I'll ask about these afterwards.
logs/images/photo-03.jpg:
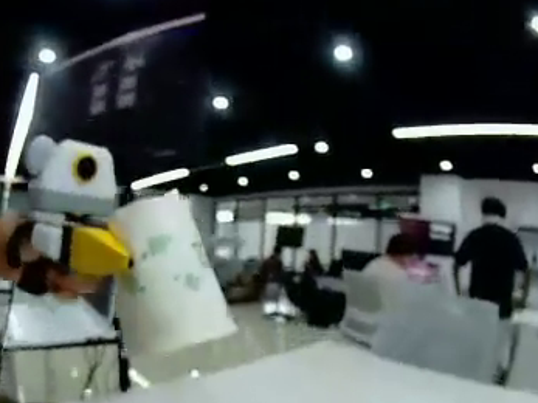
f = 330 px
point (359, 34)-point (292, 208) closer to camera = point (359, 34)
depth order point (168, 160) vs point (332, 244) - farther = point (332, 244)
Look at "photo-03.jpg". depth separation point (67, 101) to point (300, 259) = 15.4 ft
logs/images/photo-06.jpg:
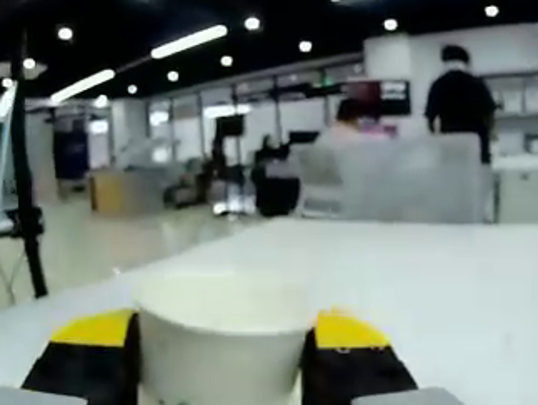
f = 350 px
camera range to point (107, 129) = 17.0 ft
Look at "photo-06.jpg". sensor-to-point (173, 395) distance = 0.3 ft
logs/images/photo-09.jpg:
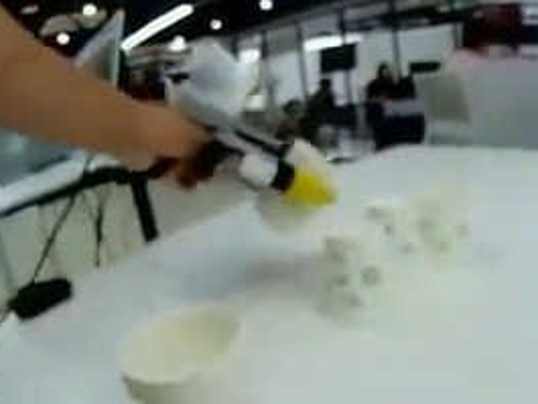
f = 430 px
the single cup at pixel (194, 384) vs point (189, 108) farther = point (189, 108)
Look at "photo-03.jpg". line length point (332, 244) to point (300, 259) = 2.1 ft
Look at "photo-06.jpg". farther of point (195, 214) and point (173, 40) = point (195, 214)
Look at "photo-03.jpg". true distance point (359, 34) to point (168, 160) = 7.7 ft
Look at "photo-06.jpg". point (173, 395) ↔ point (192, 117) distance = 18.6 ft
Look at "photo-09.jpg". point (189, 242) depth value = 2.3 ft
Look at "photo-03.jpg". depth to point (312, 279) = 16.4 ft
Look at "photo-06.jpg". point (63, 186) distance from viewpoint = 17.3 ft
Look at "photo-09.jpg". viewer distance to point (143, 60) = 18.7 ft
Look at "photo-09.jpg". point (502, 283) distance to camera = 1.2 ft
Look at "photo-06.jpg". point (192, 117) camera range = 17.9 ft
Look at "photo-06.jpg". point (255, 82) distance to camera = 17.9 ft
